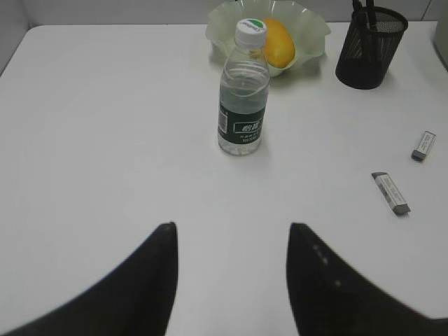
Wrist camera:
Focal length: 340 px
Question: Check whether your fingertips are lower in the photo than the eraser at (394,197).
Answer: yes

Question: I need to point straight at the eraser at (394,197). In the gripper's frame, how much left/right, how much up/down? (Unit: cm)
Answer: right: 19.9 / down: 12.0

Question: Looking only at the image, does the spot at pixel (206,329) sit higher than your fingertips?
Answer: no

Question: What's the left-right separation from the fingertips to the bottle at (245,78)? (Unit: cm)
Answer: right: 1.9

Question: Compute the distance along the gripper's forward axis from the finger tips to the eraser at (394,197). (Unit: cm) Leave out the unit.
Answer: 27.1

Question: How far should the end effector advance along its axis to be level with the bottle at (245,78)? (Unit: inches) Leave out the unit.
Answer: 11.2

